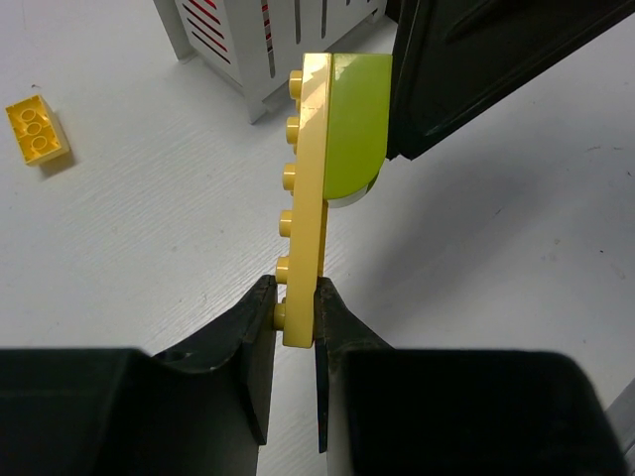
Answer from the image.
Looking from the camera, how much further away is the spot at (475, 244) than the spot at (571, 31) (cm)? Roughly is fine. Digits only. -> 22
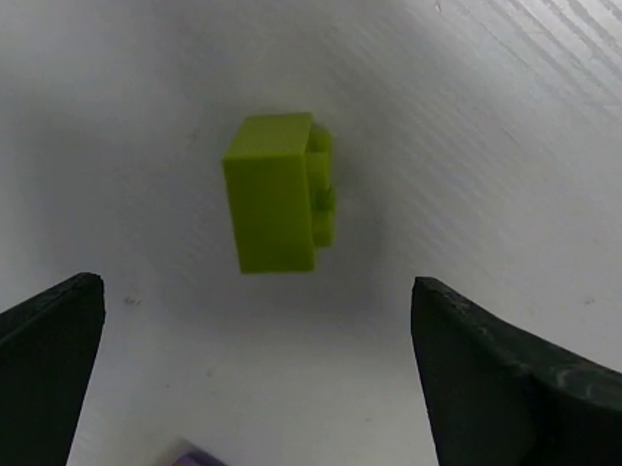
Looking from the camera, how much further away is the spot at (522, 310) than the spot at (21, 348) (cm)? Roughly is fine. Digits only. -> 8
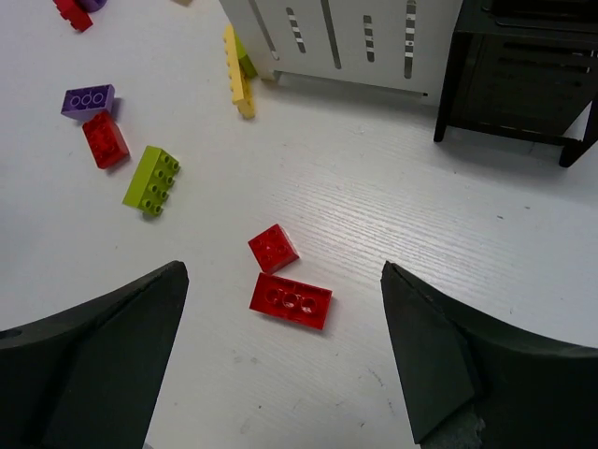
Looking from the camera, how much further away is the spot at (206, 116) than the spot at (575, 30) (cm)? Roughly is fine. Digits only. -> 21
